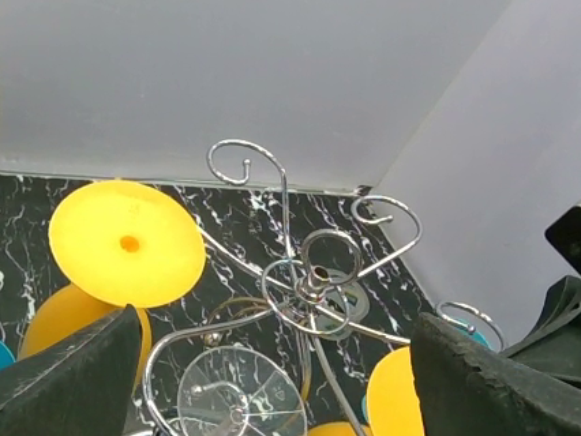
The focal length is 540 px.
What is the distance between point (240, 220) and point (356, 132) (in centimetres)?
28.7

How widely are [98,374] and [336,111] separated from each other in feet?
2.801

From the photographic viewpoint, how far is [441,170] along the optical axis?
3.217 ft

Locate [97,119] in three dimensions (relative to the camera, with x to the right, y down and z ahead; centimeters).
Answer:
(-26.9, -13.7, 74.8)

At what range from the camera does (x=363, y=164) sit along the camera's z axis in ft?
3.488

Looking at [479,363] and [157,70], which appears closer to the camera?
[479,363]

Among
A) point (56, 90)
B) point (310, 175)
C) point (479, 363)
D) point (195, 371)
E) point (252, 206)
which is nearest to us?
point (479, 363)

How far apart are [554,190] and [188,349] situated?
1.868 feet

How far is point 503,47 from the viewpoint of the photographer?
889 millimetres

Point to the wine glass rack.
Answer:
(313, 278)

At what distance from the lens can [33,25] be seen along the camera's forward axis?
2.072 ft

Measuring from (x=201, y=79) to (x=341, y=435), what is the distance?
1.999 feet

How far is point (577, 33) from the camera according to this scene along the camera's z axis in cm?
78.3

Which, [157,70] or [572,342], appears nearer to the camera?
[572,342]

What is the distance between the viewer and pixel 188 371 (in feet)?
0.706

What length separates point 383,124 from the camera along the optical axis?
0.999 metres

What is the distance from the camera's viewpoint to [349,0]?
2.583ft

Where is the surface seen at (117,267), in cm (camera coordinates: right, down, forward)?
(-8.0, 2.3, 24.6)
